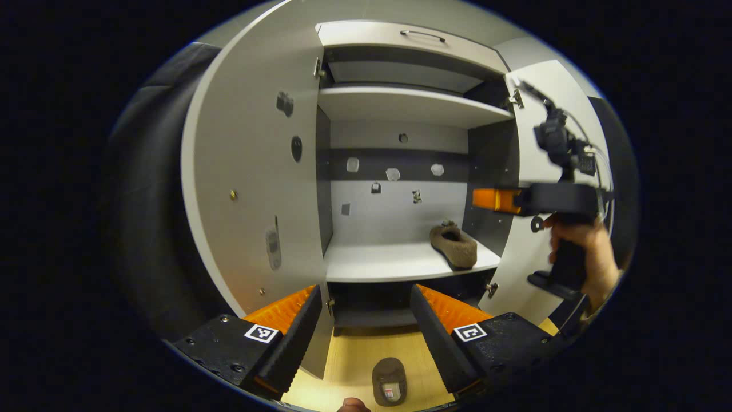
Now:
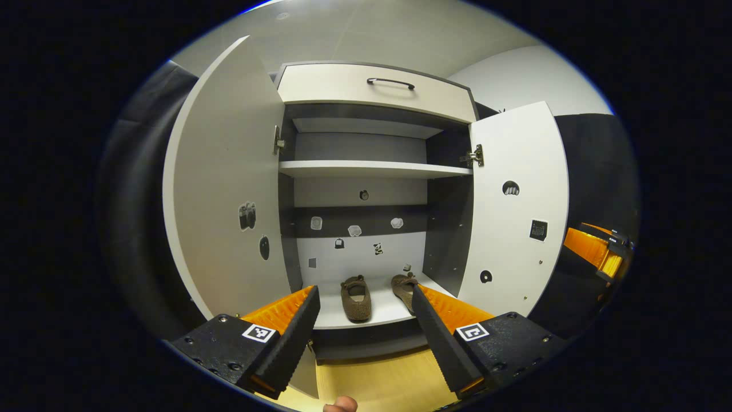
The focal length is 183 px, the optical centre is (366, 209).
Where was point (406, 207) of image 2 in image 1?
[446, 154]
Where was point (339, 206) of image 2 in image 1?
[377, 148]
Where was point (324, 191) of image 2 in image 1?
[364, 134]
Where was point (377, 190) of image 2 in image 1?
[417, 134]
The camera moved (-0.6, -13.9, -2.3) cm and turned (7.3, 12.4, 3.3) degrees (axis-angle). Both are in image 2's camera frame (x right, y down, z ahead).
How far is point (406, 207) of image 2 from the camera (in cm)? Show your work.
Same point in image 1: (446, 154)
Lens distortion: too large to triangulate
Depth: about 65.8 cm
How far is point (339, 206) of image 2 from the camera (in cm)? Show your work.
Same point in image 1: (377, 148)
Lens distortion: too large to triangulate
Depth: about 61.4 cm
